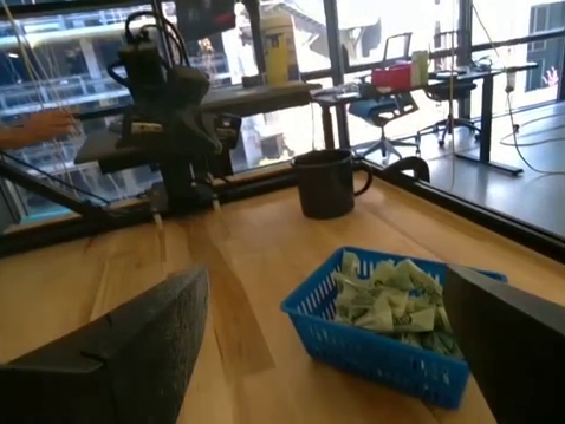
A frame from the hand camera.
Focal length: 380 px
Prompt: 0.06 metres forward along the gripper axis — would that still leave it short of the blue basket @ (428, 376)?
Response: Yes.

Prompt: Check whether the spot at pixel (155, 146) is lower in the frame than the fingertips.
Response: No.

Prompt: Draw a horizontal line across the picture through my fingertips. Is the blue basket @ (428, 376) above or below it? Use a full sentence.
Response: In the picture, the blue basket @ (428, 376) is below the fingertips.

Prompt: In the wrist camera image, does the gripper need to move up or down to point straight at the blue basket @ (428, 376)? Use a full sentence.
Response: To be aimed dead at the blue basket @ (428, 376), I should move in my camera view down.

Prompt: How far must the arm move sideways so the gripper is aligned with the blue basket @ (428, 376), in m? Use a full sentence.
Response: The left/right displacement of the blue basket @ (428, 376) relative to the tool tip is 0.081 metres right.

